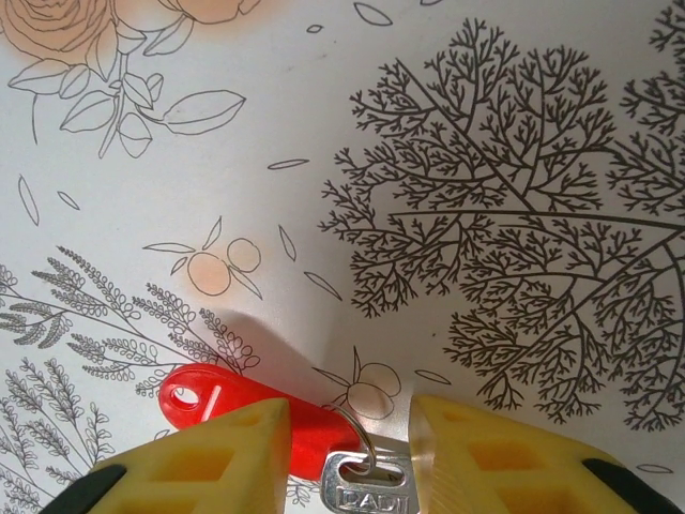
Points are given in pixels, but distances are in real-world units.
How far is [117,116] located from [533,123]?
90 mm

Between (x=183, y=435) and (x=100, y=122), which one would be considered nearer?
(x=183, y=435)

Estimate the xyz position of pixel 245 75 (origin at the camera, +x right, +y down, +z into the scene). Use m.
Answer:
(-0.021, -0.037, 0.085)

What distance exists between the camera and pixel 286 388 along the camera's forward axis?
0.102 meters

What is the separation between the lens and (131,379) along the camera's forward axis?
11.6cm

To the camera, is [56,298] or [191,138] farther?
[56,298]

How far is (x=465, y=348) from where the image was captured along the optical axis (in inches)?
3.41

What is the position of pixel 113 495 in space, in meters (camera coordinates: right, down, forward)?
(-0.032, 0.033, 0.057)

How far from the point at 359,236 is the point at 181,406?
63 mm

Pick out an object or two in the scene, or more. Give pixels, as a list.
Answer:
- keys [230, 402]

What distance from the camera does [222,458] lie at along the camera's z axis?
71 millimetres

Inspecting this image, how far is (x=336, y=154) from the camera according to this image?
3.31 inches

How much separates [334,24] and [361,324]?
61 millimetres

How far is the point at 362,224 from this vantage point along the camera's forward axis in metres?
0.086

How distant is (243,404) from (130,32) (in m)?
0.088

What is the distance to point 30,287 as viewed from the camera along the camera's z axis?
0.386 ft

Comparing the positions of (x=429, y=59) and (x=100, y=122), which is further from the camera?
(x=100, y=122)

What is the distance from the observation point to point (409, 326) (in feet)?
0.291
